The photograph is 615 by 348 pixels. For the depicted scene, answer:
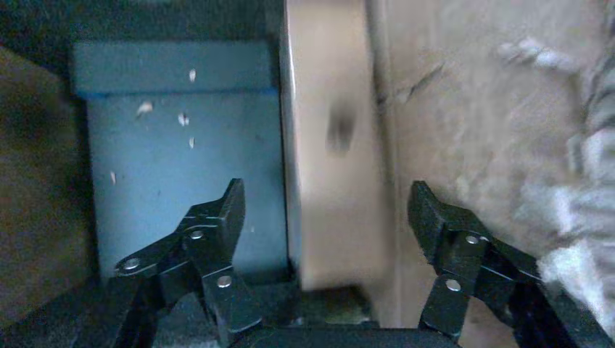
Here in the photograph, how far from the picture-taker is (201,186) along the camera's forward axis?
0.303m

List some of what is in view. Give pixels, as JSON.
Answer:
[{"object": "pale cardboard box", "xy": [329, 160]}]
